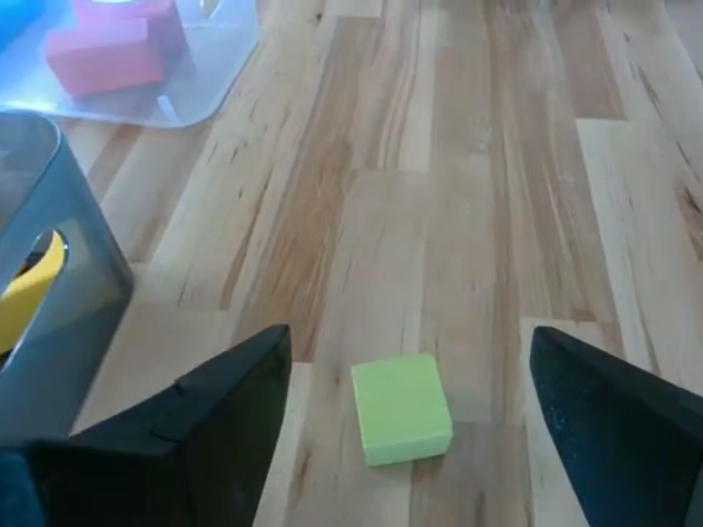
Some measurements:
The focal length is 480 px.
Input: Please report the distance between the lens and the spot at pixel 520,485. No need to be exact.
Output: Roughly 0.17 metres.
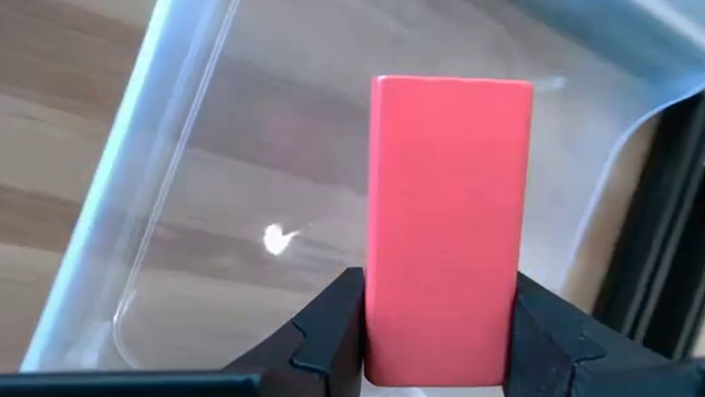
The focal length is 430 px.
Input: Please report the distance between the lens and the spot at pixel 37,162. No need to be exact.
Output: Roughly 0.14 metres.
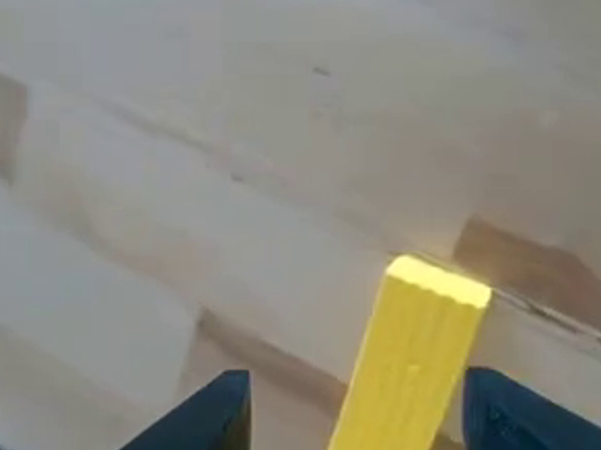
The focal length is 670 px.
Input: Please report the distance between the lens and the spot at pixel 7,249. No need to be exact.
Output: Roughly 0.21 metres.
